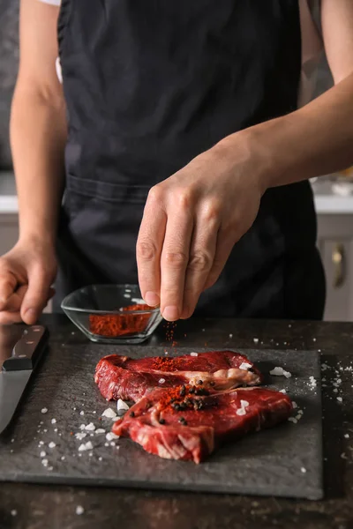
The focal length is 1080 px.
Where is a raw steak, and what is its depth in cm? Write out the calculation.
Pixel: (199, 419)
Edges: (113, 431), (291, 406)
Size in pixels = √((291 − 113)² + (431 − 406)²) = 180 px
Physical size ≈ 16.8 cm
Depth = focal length × physical size ÷ size in pixels = 1080 × 16.8 ÷ 180 = 100.8 cm
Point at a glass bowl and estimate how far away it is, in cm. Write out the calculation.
Pixel: (111, 313)
Edges: (62, 303), (159, 323)
Size in pixels = √((159 − 62)² + (323 − 303)²) = 99 px
Physical size ≈ 11.4 cm
Depth = focal length × physical size ÷ size in pixels = 1080 × 11.4 ÷ 99 = 124.4 cm
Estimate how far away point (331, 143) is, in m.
1.20
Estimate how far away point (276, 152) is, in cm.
113.1
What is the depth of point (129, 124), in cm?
134.8
